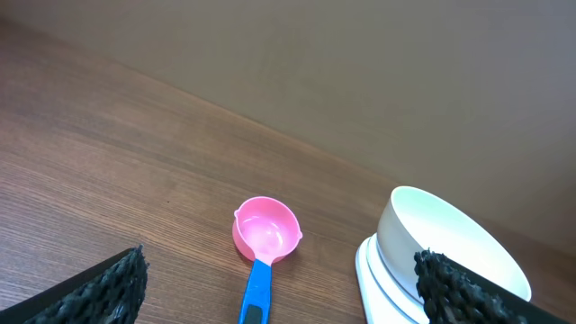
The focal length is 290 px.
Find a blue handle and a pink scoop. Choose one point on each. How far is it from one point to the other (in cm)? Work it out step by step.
Blue handle: at (255, 310), depth ≈ 25.0 cm
Pink scoop: at (266, 233), depth ≈ 34.2 cm
Offset across the image ≈ 4.4 cm
Depth offset = 34.2 − 25.0 = 9.2 cm
Total distance = √(offset across the image² + depth offset²) = √(4.4² + 9.2²) = 10.2 cm
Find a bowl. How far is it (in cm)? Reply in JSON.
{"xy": [423, 224], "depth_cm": 40.4}
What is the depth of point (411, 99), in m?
0.580
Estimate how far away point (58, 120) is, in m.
0.369
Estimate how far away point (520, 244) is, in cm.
68.1
